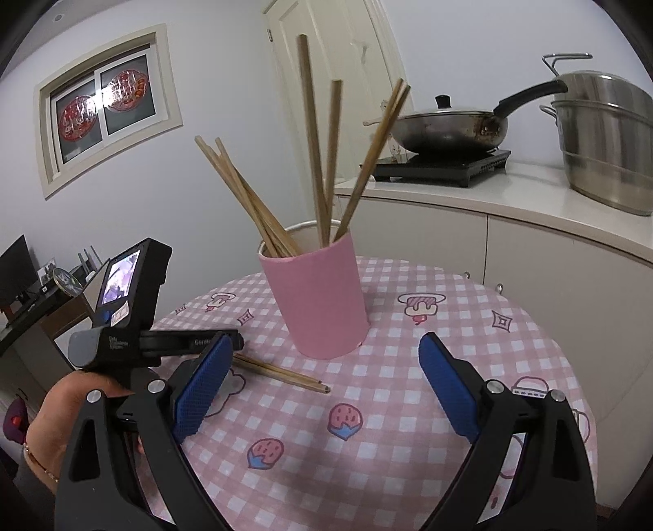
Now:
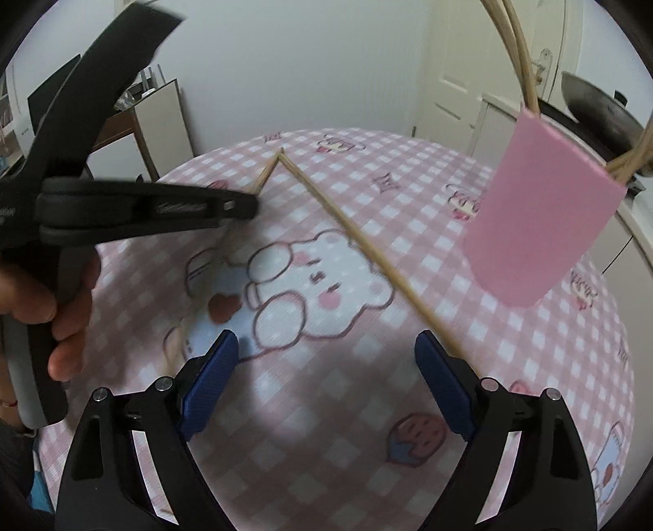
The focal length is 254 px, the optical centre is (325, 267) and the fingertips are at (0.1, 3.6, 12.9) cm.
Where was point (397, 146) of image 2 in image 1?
[257, 284]
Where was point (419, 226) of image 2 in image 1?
[262, 339]
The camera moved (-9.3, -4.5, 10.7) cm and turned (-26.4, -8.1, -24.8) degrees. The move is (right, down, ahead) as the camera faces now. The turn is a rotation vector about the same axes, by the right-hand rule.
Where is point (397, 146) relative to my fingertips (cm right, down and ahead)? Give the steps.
Same point in image 1: (257, 284)
Lens distortion: too large to triangulate
Depth: about 23.9 cm
Right of the camera: about 7.6 cm
Down from the camera: about -12.8 cm
From the fingertips = (right, down, depth) - fingertips = (7.6, -12.8, 23.9) - (0.1, 3.6, 12.9) = (7.5, -16.4, 11.0) cm
Between the fingers? no
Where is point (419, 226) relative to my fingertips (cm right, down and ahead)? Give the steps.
Same point in image 1: (262, 339)
Lens distortion: too large to triangulate
Depth: about 16.1 cm
Right of the camera: about 6.3 cm
Down from the camera: about -2.7 cm
From the fingertips = (right, down, depth) - fingertips = (6.3, -2.7, 16.1) - (0.1, 3.6, 12.9) = (6.2, -6.3, 3.2) cm
Between the fingers? no
